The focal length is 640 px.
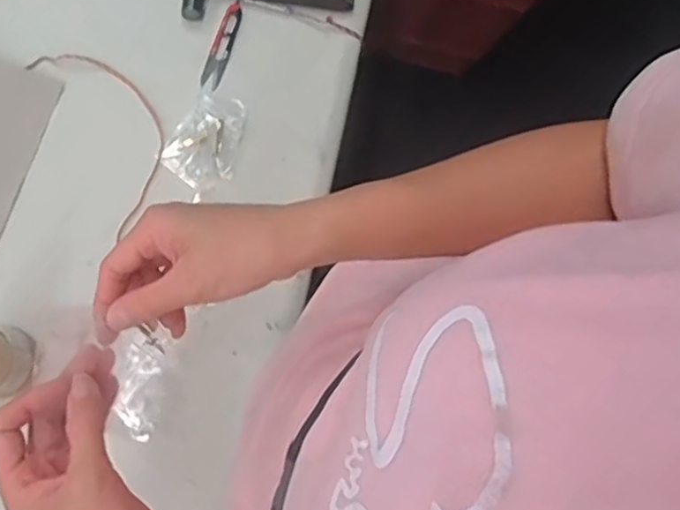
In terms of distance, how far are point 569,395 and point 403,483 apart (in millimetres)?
71

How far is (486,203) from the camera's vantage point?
1.295 ft

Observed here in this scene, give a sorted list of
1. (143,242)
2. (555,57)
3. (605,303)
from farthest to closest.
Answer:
(555,57)
(143,242)
(605,303)

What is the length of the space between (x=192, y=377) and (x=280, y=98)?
0.315 m

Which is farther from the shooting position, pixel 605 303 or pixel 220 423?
pixel 220 423

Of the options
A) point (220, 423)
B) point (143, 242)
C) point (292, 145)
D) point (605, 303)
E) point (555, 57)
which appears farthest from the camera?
point (555, 57)

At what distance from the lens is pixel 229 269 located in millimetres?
366

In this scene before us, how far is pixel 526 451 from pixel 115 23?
0.635 m

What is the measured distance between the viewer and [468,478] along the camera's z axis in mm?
245

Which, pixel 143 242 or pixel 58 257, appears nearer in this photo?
pixel 143 242

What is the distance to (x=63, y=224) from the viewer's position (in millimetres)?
656

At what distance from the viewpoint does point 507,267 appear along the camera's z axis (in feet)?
0.892

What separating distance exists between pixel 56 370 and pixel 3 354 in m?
0.088

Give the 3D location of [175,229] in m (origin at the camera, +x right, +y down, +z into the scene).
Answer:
(-0.097, -0.015, 0.366)

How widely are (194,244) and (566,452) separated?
0.215 meters

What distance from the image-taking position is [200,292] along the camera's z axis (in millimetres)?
365

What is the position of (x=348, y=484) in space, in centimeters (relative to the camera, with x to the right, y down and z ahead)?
(0.0, 9.4, 28.6)

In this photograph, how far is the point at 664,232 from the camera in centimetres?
24.8

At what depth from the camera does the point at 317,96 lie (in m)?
0.721

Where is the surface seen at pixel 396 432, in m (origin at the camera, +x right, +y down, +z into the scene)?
(0.019, 0.068, 0.272)

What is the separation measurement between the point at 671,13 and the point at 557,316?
2168mm

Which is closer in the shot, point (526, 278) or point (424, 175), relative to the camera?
point (526, 278)

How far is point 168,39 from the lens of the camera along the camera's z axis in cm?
69.5
